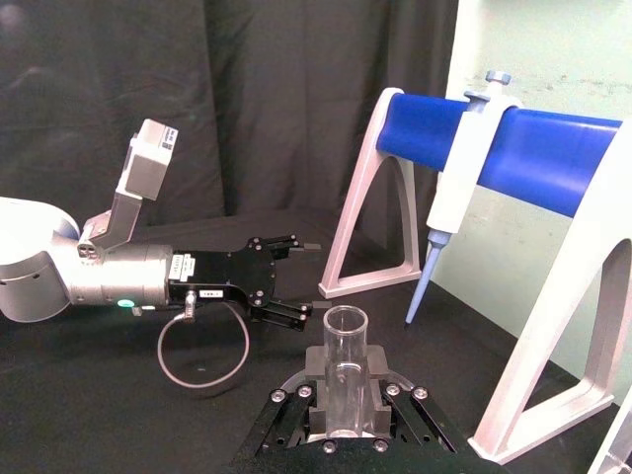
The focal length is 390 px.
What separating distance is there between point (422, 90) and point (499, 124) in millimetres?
530

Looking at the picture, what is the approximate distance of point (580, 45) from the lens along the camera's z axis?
0.624 meters

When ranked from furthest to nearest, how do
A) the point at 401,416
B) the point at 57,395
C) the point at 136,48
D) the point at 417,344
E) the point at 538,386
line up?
the point at 136,48 > the point at 417,344 > the point at 538,386 > the point at 57,395 > the point at 401,416

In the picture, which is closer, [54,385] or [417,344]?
[54,385]

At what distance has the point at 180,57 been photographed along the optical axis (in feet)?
2.148

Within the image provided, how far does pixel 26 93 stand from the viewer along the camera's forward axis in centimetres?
59.4

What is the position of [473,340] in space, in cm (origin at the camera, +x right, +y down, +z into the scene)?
(19.6, 12.7, 47.9)

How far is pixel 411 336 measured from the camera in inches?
18.94

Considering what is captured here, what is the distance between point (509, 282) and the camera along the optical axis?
82.3cm

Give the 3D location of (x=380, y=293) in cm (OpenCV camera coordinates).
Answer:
(9.6, 8.2, 56.9)

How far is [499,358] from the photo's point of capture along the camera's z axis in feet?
1.475

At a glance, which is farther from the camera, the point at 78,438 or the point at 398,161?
the point at 398,161

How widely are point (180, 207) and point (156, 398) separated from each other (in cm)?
46.7

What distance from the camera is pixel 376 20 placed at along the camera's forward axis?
75.6 centimetres

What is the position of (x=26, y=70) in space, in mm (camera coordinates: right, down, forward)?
(-437, -253, 583)

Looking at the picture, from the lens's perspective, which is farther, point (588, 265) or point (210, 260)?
point (210, 260)

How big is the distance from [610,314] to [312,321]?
307mm

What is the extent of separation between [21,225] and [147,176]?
5.58 inches

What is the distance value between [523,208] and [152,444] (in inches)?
28.97

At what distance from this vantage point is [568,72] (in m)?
0.646

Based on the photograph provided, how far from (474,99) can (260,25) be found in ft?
1.713

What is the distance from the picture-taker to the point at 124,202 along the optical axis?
28.1 centimetres

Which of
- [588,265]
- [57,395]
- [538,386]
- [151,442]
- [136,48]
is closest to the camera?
[588,265]
